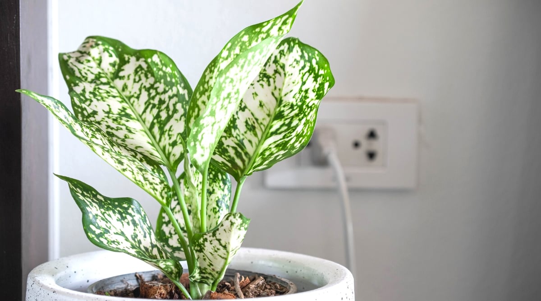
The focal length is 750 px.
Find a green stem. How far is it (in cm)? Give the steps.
Location: (182, 205)
Opposite edges: (168, 167), (185, 252)
Apparent size = sqrt((185 - 168)^2 + (252 - 167)^2) = 87 px
Physical size: about 4.5 cm
Distance from the camera = focal length * physical size / apparent size = 750 * 4.5 / 87 = 38.8 cm
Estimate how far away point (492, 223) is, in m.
0.58
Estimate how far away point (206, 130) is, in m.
0.34
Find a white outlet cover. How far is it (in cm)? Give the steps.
Location: (362, 173)
Opposite edges: (264, 181), (417, 127)
Apparent size = sqrt((417 - 264)^2 + (181 - 127)^2) = 162 px
Physical size: about 12.5 cm
Distance from the camera = focal length * physical size / apparent size = 750 * 12.5 / 162 = 57.9 cm
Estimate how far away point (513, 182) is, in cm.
57.9
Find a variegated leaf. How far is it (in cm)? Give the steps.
Location: (110, 149)
Opposite edges: (19, 90), (169, 195)
Apparent size = sqrt((169 - 19)^2 + (195 - 90)^2) = 183 px
Physical size: about 9.0 cm
Distance from the camera = focal length * physical size / apparent size = 750 * 9.0 / 183 = 36.9 cm
